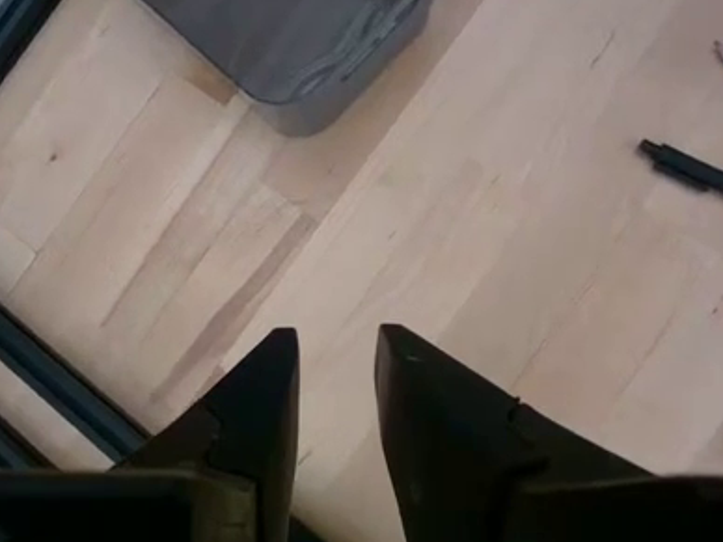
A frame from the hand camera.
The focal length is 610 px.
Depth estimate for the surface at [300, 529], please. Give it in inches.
Roughly 13.1 inches.
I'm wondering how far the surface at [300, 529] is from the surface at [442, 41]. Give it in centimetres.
I'd say 29.4 centimetres.
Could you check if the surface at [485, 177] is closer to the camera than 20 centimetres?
No.
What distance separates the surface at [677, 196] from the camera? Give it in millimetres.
It's 354 millimetres away.
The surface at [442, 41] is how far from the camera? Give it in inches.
Around 14.5 inches.
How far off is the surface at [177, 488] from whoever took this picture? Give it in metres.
Roughly 0.034 metres.
